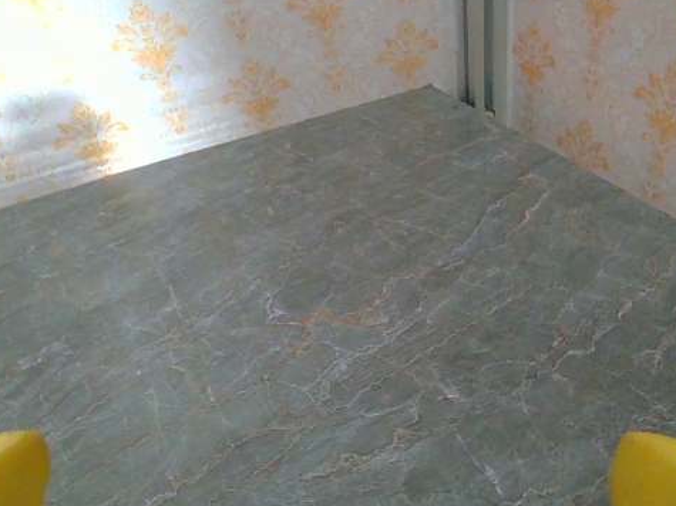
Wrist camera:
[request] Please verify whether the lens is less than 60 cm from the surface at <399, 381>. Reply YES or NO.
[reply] YES
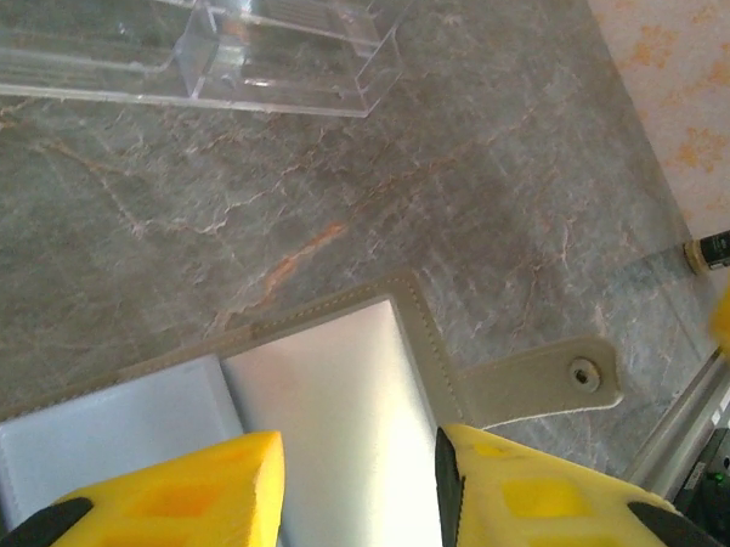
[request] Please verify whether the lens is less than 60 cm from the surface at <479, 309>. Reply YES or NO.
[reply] YES
